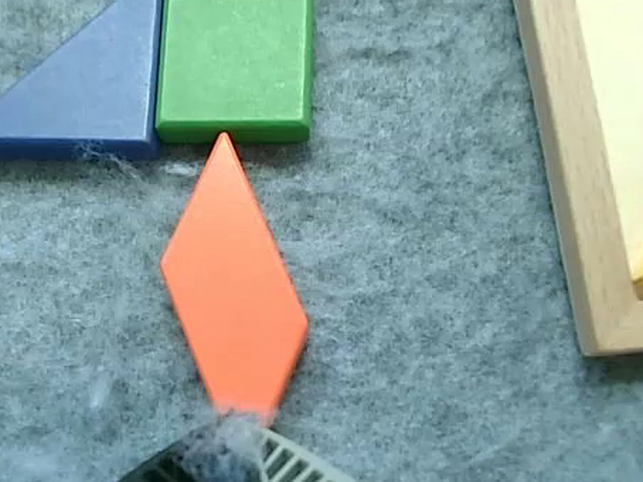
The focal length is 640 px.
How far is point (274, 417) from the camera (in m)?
0.131
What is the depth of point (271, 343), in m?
0.130
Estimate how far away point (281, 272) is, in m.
0.133
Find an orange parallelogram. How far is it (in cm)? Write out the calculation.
Pixel: (234, 296)
Opposite edges: (193, 194), (278, 407)
Size in pixels = √((278 − 193)² + (407 − 194)²) = 229 px
Physical size ≈ 4.9 cm
Distance from the camera = focal length × physical size / size in pixels = 640 × 4.9 / 229 = 13.7 cm
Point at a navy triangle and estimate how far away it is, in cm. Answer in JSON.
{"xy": [84, 98], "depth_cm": 14.4}
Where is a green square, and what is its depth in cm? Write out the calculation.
Pixel: (237, 61)
Opposite edges: (159, 68), (312, 68)
Size in pixels = 312 − 159 = 153 px
Physical size ≈ 3.4 cm
Distance from the camera = focal length × physical size / size in pixels = 640 × 3.4 / 153 = 14.2 cm
